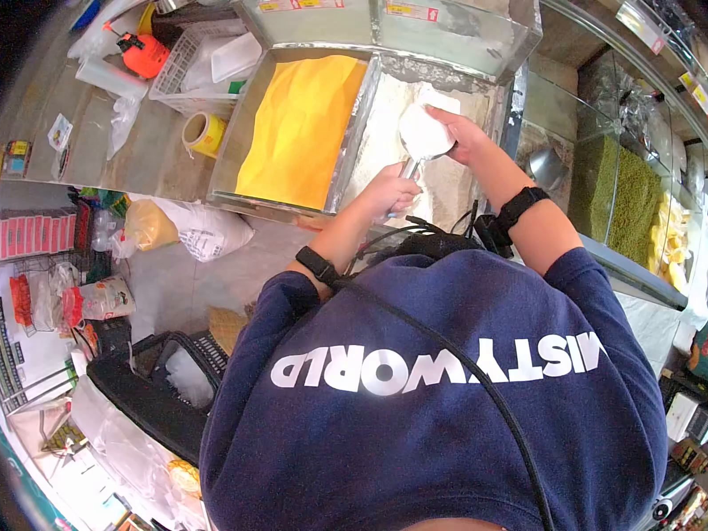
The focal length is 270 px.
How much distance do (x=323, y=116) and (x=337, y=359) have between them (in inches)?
23.34

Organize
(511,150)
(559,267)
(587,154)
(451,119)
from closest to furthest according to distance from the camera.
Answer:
1. (559,267)
2. (451,119)
3. (511,150)
4. (587,154)

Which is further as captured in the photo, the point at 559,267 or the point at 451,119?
the point at 451,119

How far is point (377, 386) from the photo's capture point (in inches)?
6.59

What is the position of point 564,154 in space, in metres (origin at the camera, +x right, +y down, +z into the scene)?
(0.614, -0.347, 0.582)

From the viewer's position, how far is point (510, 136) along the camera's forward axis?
430mm

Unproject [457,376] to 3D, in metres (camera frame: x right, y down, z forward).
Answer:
(0.062, 0.067, 0.148)

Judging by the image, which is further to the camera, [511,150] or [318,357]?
[511,150]

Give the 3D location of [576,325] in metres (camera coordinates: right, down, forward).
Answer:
(0.174, 0.046, 0.157)

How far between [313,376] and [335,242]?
0.701ft

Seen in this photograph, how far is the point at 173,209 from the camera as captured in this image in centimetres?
117.6

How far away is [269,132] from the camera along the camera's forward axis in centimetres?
63.0

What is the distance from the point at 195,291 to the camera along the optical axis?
150.2 centimetres

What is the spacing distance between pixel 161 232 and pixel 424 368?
5.042 ft

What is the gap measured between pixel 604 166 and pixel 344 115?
68.4 centimetres

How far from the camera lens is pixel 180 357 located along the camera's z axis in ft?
3.87

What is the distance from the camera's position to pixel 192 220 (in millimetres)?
1198

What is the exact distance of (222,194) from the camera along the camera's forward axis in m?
0.56

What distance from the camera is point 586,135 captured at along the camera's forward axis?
1.702ft

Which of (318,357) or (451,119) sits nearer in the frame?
(318,357)

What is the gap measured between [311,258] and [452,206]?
1.265ft

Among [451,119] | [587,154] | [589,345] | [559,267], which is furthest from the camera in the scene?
[587,154]

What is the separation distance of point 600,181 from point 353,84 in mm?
673
